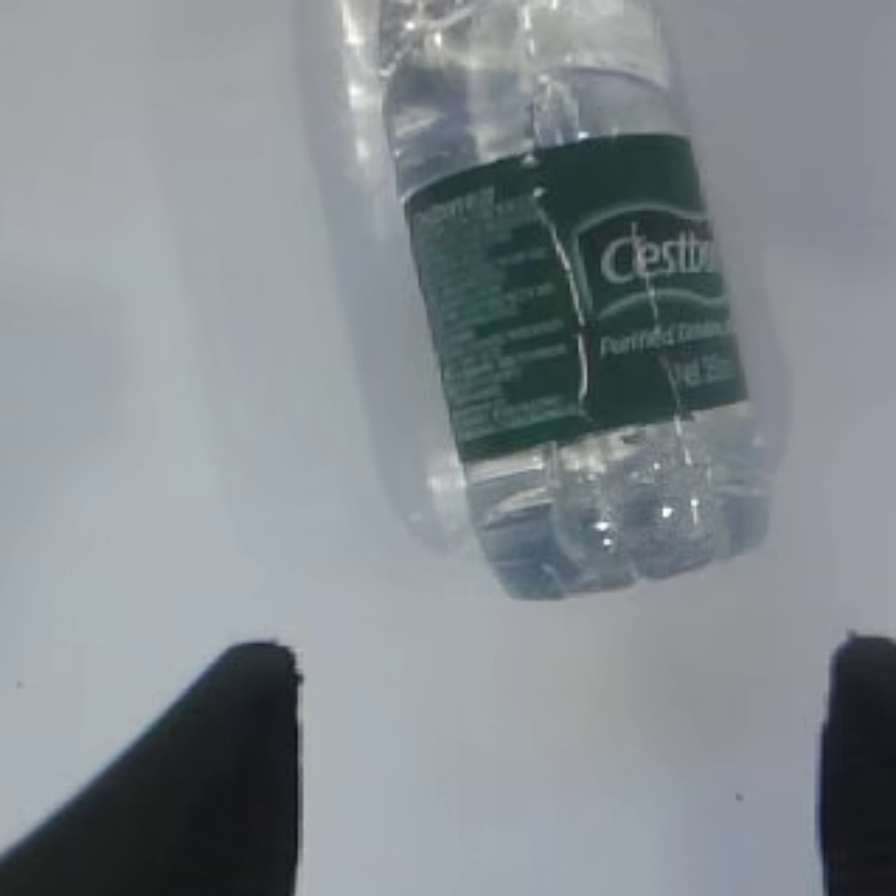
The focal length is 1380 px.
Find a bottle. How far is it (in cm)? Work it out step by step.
Pixel: (563, 237)
Opposite edges: (400, 192), (686, 128)
Apparent size = √((686 - 400)² + (192 - 128)²) = 293 px
Actual size ≈ 5.6 cm
Distance = focal length · actual size / apparent size = 1380 · 5.6 / 293 = 26.4 cm
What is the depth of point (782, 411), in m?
0.31
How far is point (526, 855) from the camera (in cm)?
30.0
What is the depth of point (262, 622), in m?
0.30
